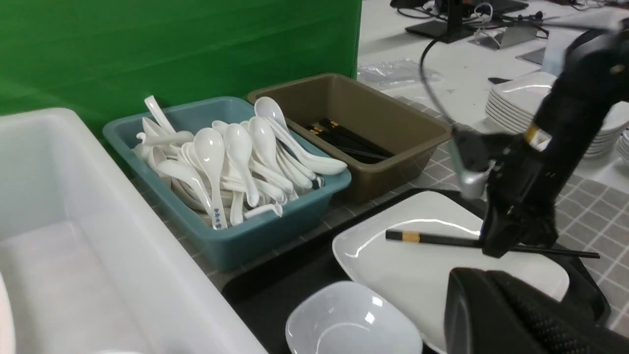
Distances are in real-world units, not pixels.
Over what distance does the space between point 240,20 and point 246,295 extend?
455 millimetres

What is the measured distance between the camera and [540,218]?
0.461 meters

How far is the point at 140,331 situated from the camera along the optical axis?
1.534 ft

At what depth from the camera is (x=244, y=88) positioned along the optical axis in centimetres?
80.7

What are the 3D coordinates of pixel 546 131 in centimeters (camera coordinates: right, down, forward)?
(21.9, -4.8, 42.4)

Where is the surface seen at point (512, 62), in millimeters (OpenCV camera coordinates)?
(612, -373, 1390)

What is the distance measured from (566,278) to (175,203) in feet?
1.633

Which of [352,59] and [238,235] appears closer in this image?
[238,235]

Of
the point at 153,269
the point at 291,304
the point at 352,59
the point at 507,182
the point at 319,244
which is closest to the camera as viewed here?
the point at 153,269

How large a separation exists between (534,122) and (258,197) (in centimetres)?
30.1

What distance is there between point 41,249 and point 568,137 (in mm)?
606

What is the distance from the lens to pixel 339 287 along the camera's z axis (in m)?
0.509

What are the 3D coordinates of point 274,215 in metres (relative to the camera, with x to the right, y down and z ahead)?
(-0.048, 0.038, 0.513)

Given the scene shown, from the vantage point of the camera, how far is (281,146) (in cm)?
64.9

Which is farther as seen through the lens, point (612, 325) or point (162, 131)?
point (162, 131)

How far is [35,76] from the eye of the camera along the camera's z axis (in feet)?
1.888

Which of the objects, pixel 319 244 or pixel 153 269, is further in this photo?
pixel 319 244

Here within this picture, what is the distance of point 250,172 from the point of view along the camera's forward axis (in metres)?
0.575

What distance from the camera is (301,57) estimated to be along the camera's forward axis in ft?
2.836

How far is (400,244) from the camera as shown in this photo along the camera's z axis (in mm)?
614

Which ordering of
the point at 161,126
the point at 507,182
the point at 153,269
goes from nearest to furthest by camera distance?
the point at 153,269, the point at 507,182, the point at 161,126

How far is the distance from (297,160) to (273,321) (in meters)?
0.239

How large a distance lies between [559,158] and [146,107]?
57.3 cm
